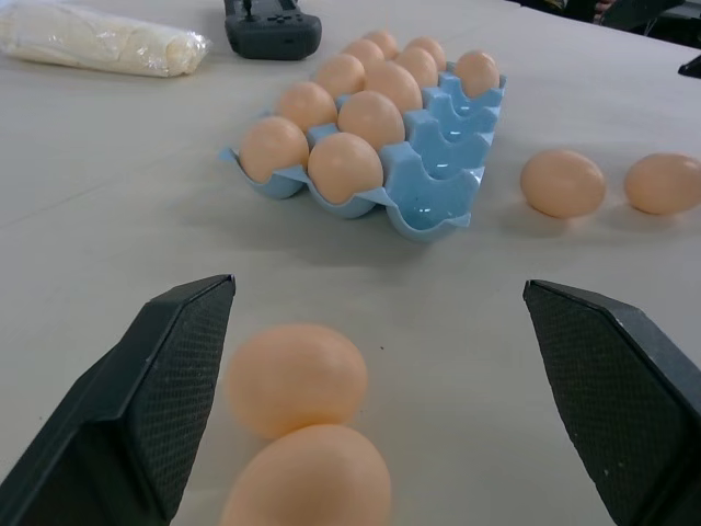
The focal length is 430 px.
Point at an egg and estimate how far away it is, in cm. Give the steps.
Pixel: (322, 476)
Opposite edges: (240, 475), (389, 475)
Size in pixels = 389 - 240 = 149 px
True size: about 4.2 cm
Depth = focal length * true size / size in pixels = 430 * 4.2 / 149 = 12.1 cm
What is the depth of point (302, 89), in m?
0.26
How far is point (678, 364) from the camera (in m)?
0.06
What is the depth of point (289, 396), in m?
0.13
